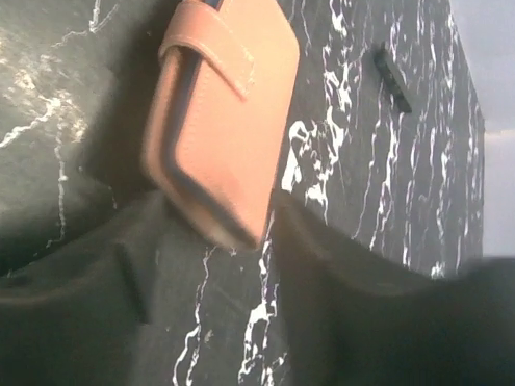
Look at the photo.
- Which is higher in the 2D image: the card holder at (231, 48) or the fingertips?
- the card holder at (231, 48)
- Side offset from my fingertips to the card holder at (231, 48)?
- 6 millimetres to the right
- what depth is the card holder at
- approximately 167 millimetres
